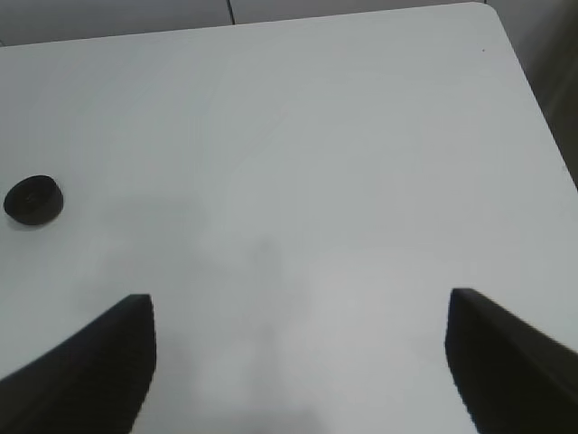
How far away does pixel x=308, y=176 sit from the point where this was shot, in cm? 44.0 centimeters
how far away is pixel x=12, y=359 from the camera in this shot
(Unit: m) 0.356 meters
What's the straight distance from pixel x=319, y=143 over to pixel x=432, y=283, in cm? 17.9 centimeters
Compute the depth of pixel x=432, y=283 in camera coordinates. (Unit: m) 0.371 meters
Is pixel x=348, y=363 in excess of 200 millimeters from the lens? yep
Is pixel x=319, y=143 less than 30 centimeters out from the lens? nope
